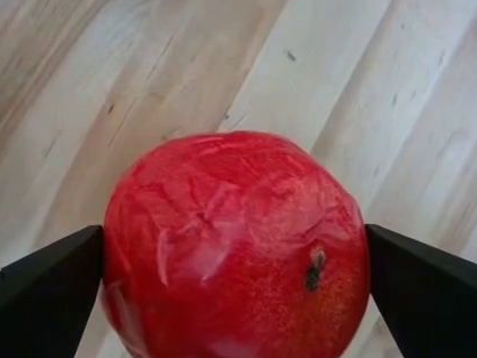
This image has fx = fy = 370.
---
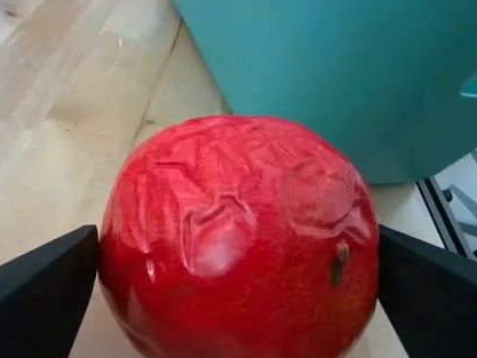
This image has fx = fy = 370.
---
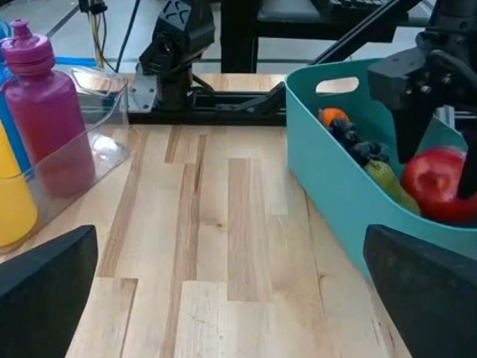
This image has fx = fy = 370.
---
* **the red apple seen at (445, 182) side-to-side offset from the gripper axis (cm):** right by 23.3
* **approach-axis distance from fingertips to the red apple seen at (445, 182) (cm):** 24.4
